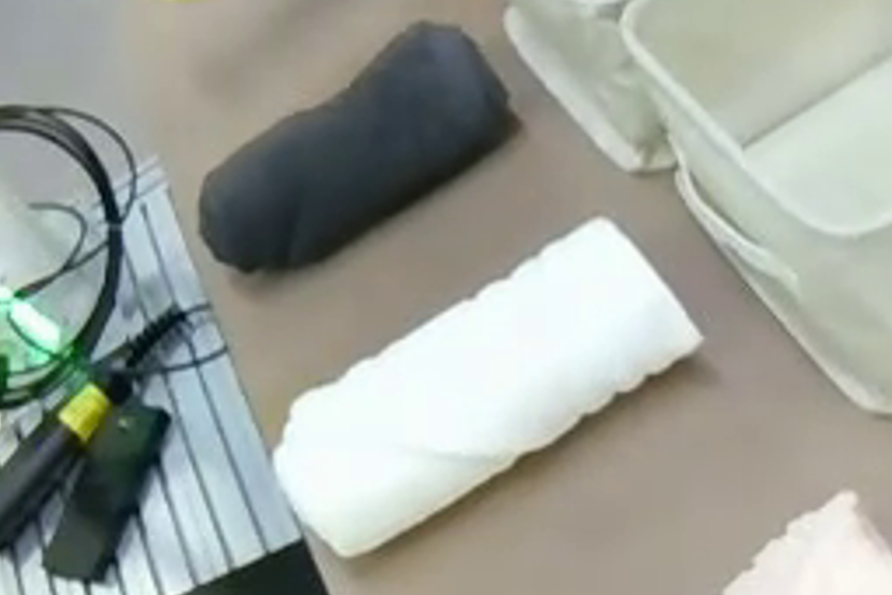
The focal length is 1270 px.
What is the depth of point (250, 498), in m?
0.90
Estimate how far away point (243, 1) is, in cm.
101.4
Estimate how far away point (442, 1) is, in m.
0.92
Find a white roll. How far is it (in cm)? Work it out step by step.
Position in the image: (477, 390)
Edge pixels: (291, 502), (658, 278)
Size in the image = sqrt((658 - 291)^2 + (502 - 278)^2) = 430 px
Actual size: about 21.6 cm
Depth = focal length * actual size / size in the image = 1270 * 21.6 / 430 = 63.8 cm
